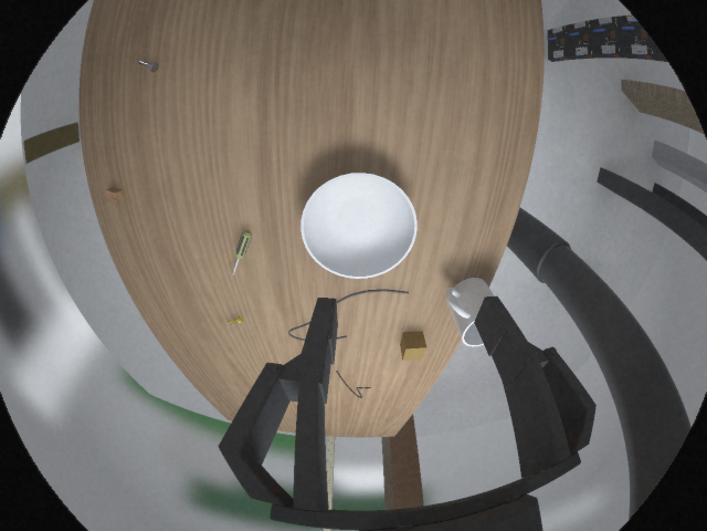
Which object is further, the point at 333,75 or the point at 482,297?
the point at 482,297

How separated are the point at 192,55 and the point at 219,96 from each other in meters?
0.08

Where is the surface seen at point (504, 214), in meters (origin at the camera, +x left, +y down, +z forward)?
(-0.215, -0.073, 0.280)

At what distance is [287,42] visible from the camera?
16.6cm

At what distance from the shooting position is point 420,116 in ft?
0.71

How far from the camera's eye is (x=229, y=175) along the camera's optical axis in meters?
0.25

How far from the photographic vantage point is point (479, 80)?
184 mm

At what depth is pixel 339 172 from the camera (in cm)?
25.7

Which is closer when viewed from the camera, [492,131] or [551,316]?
[492,131]

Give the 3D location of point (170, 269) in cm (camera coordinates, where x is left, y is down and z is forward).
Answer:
(33.4, 0.7, 33.5)

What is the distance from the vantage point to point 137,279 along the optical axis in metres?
0.35

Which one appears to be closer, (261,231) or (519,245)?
(261,231)

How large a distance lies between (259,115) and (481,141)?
0.871ft

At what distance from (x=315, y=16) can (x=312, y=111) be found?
0.12 meters

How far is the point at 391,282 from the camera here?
0.35 meters

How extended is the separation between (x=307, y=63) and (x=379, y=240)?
23.5cm

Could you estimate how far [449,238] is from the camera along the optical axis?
30.4 cm
